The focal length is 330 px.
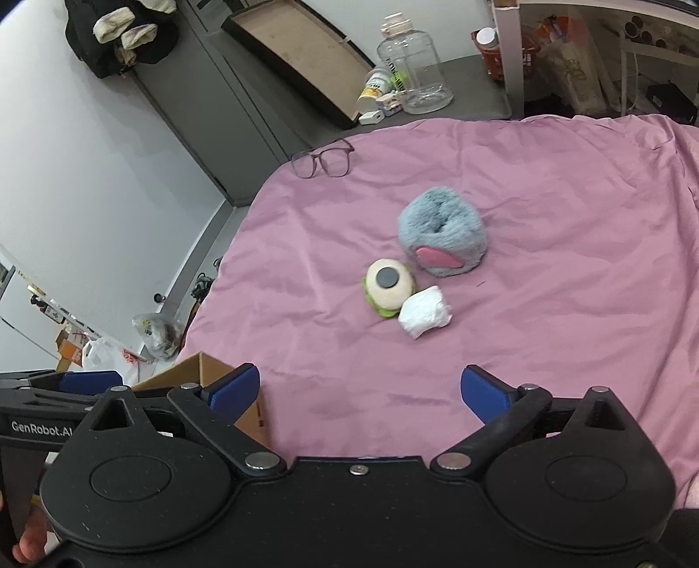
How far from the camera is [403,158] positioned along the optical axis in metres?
0.474

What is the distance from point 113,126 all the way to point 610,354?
1640 mm

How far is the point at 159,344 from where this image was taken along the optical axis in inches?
43.32

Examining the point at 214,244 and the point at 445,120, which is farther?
the point at 214,244

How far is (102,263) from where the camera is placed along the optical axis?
1.013 meters

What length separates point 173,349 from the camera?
1.152 m

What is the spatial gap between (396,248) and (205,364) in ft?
0.808

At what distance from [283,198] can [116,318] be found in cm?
106.5

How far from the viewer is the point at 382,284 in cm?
33.7

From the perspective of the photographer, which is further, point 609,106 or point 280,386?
point 609,106

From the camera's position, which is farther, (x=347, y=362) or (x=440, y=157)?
(x=440, y=157)

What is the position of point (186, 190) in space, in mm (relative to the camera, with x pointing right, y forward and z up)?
(-837, 1372, 474)

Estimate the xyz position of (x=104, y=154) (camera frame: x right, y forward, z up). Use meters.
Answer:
(-1.052, 0.956, 0.553)

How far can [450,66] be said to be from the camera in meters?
0.728

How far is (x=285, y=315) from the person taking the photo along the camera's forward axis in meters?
0.400

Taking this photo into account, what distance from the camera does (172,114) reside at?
3.846 feet

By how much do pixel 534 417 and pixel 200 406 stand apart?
0.087 m
